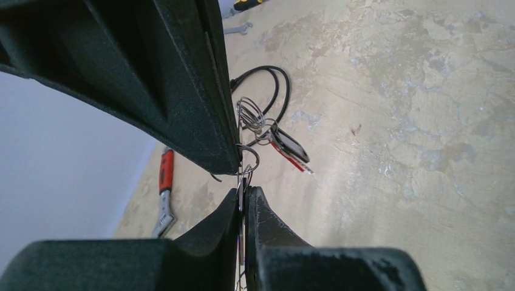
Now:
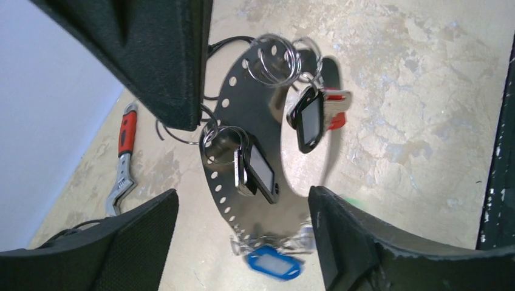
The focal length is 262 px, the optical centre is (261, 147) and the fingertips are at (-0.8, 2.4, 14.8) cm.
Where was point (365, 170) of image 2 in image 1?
[401, 182]
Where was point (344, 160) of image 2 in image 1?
[376, 175]
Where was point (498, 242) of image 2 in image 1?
out of view
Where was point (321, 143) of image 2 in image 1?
[350, 160]
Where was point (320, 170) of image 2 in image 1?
[352, 188]
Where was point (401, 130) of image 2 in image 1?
[436, 135]
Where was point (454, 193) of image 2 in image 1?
[512, 198]
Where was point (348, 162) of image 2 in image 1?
[381, 176]
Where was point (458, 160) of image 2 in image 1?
[511, 160]
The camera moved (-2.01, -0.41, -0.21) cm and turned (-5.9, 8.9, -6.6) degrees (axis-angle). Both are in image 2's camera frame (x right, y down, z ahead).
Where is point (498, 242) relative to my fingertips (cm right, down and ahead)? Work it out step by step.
Match in image 1: out of view, so can't triangulate
Depth ≈ 23.1 cm
Right of the camera ≈ 21.2 cm
Down from the camera ≈ 8.5 cm
Offset = (right, down, depth) - fingertips = (21.2, 8.5, 23.1) - (-0.8, 2.4, 14.8) = (22.0, 6.1, 8.3) cm
Between the fingers? no
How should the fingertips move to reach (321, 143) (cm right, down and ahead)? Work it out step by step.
Match in image 1: (350, 160)
Lens distortion: small
Without the rotation = (350, 160) rotated by (5.9, -8.9, 6.6) degrees = (306, 140)
Shift in x = 306 - 321 = -15 px
Pixels from centre = 306 - 261 = 45 px
Depth = (focal length · move right - pixels from centre · move ahead) / shift = (262 · (-2.01) - 45 · (-0.21)) / (-15) = (-526.62 - (-9.45)) / (-15) = -517.17 / (-15) = 34.5 cm
Right of the camera = (x - centre x) · depth / focal length = (321 - 261) · 34.5 / 262 = 7.9 cm
Down from the camera = (y - centre y) · depth / focal length = (143 - 147) · 34.5 / 262 = -0.5 cm
Offset = (right, down, depth) - fingertips = (7.9, -0.5, 34.5) - (-0.8, 2.4, 14.8) = (8.7, -2.9, 19.7) cm
Between the fingers? no
